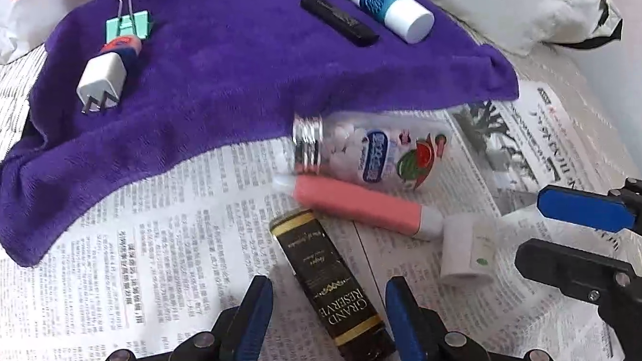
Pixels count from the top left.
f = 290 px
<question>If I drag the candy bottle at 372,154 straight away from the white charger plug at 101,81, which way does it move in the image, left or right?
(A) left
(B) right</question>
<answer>B</answer>
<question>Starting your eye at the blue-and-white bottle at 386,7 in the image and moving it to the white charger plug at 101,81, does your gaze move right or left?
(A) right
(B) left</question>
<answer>B</answer>
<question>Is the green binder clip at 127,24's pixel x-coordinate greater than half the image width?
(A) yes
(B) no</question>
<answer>B</answer>
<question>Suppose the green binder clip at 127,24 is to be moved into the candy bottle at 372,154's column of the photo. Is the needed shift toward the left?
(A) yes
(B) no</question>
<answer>B</answer>
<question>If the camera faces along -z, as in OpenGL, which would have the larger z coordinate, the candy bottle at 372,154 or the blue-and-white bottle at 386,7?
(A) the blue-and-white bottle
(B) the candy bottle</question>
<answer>B</answer>
